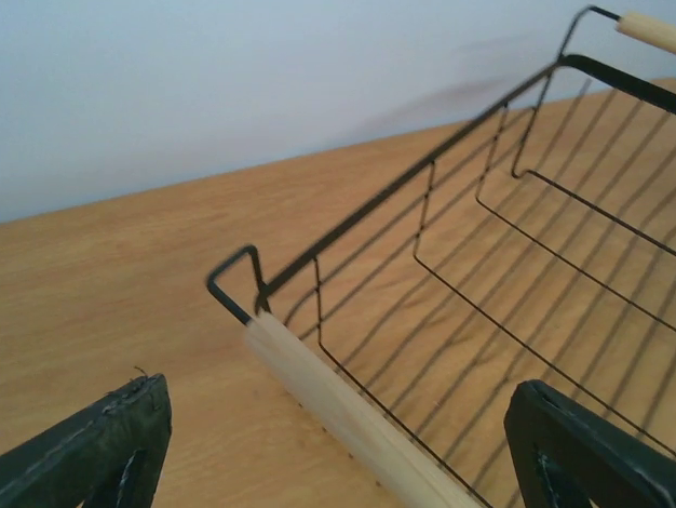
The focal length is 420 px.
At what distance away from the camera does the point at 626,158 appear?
0.584 metres

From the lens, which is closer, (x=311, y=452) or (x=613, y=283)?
(x=311, y=452)

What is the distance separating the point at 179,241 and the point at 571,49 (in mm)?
581

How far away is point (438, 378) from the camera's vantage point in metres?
0.377

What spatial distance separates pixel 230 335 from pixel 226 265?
8.03 inches

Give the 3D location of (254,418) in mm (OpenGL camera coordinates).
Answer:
(-69, -135, -347)

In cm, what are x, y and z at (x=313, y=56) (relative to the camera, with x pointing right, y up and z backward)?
(-2.6, 20.9, -44.5)

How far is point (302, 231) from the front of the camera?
1.524 feet

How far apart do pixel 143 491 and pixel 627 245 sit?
54.9 centimetres

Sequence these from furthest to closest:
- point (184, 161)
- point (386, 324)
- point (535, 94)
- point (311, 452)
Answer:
point (535, 94) → point (184, 161) → point (386, 324) → point (311, 452)

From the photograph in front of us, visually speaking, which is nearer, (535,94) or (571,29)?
(571,29)

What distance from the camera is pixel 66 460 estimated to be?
0.066 m

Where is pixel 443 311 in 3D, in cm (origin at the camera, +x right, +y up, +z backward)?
(10.4, -5.7, -41.7)

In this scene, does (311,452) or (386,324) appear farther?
(386,324)

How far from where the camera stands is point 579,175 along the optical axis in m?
0.555

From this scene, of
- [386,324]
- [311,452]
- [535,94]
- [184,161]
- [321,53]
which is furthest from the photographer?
[535,94]

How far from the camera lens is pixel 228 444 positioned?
33.4cm

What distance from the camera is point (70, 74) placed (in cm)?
36.7

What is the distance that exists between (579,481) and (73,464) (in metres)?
0.088

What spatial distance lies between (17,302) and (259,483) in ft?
0.947

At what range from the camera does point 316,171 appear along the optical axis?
0.524 metres

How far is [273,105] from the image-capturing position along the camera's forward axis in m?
0.473

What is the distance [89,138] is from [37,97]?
0.057 m
